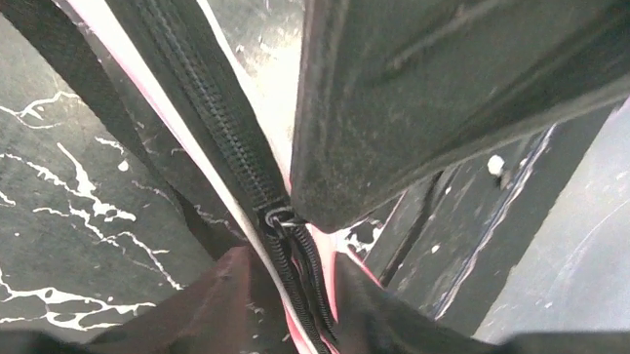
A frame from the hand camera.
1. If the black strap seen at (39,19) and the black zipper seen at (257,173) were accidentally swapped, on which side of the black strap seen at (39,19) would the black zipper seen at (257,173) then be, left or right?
left
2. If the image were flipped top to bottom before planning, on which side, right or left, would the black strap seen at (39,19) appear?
left
